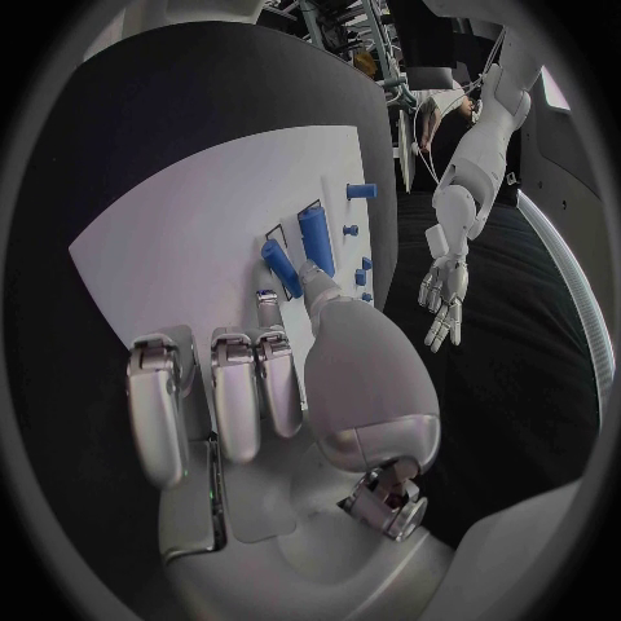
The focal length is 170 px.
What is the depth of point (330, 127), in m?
0.194
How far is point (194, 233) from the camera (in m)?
0.097
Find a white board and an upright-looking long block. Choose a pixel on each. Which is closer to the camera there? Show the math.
White board: pixel (196, 220), depth ≈ 9.6 cm
Upright-looking long block: pixel (315, 236), depth ≈ 15.6 cm
Compare the depths: 9.6 < 15.6
Closer: white board
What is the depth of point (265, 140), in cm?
12.5
